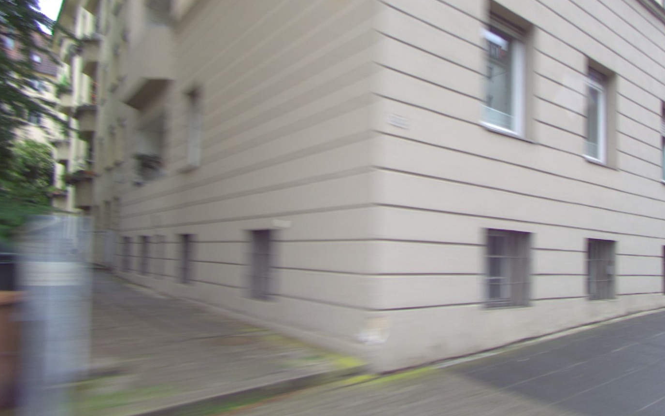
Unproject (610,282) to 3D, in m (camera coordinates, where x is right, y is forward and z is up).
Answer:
(4.62, 7.54, -1.19)

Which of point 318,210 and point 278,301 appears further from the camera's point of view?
point 278,301

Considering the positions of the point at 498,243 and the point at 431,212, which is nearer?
the point at 431,212

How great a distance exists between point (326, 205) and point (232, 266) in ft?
8.68

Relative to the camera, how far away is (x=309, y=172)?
5719 mm

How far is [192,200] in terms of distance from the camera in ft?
30.1

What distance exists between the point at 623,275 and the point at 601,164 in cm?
185

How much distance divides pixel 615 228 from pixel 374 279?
5032 millimetres

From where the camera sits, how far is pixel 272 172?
6.56m

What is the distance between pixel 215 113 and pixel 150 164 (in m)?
5.40

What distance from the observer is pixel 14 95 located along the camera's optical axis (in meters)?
15.4

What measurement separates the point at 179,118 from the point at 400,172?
669 centimetres

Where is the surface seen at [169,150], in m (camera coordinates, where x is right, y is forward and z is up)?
(-3.44, 10.62, 1.16)

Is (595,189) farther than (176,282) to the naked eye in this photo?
No

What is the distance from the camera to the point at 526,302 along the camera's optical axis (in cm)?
615

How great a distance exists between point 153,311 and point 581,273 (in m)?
6.73

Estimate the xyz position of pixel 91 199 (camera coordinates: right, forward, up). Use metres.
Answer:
(-10.67, 22.52, 0.33)

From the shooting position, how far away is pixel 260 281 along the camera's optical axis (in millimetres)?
6908

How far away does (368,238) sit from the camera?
15.5ft

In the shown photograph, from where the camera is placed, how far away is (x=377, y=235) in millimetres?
4624

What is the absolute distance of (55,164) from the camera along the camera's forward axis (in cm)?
3642

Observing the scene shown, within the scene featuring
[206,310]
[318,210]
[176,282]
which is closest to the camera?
[318,210]

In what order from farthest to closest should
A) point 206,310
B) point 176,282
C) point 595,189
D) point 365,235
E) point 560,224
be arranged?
point 176,282 → point 206,310 → point 595,189 → point 560,224 → point 365,235
